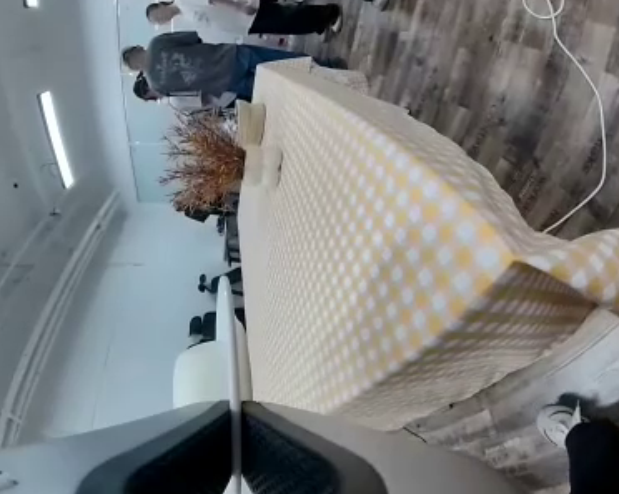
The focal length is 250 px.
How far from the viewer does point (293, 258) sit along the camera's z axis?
43.9 centimetres

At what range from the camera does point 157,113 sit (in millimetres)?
2940

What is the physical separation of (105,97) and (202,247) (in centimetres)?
266.9

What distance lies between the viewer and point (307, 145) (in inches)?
15.69

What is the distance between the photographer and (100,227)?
2.85 meters

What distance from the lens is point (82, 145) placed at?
2755mm

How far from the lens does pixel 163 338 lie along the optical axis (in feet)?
7.90

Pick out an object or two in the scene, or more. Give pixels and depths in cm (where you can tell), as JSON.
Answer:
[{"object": "plate", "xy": [237, 378]}, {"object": "table", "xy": [408, 278], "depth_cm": 18.5}]

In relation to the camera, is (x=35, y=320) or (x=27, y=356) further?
(x=35, y=320)

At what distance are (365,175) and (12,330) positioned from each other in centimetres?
361.5

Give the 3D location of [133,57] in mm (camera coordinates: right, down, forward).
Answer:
(-1153, -1436, 1312)

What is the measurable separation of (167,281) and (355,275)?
337.1 cm

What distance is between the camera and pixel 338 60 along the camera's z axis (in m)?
1.89

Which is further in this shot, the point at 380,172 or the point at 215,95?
the point at 215,95

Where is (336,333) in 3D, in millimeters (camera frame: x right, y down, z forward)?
(33, 95, 274)

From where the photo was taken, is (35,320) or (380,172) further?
(35,320)

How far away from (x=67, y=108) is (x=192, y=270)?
3118 mm

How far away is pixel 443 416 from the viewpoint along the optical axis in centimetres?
82.9
